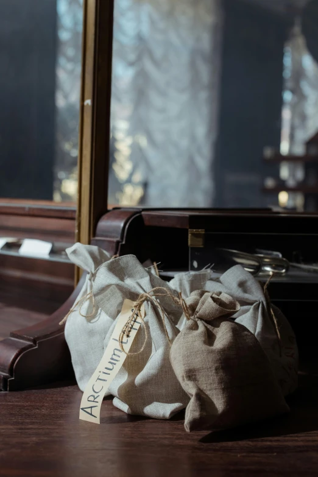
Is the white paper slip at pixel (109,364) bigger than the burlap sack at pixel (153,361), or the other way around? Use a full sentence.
By real-world size, the winner out of the white paper slip at pixel (109,364) and the burlap sack at pixel (153,361) is the burlap sack.

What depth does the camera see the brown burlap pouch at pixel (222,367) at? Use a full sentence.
The camera depth at the brown burlap pouch at pixel (222,367) is 780 millimeters.

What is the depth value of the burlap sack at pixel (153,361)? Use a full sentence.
The burlap sack at pixel (153,361) appears at a camera distance of 830 millimeters.

